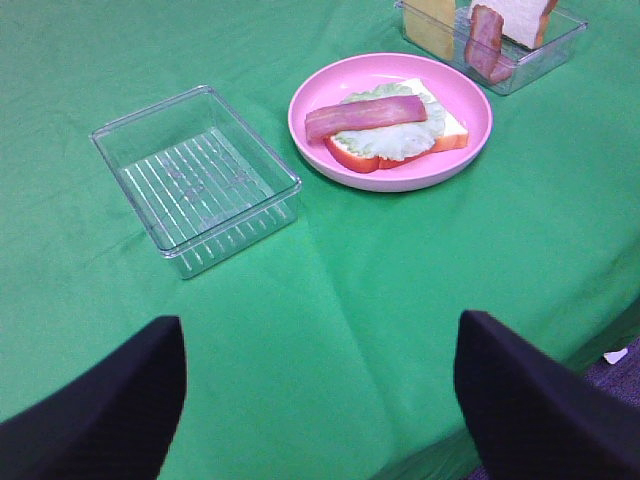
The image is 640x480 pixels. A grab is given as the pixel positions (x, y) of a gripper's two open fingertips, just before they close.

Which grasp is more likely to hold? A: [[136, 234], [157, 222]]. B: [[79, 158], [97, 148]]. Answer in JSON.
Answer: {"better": "A", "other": "slips"}

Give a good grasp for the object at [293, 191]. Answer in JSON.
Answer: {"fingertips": [[234, 162], [272, 142]]}

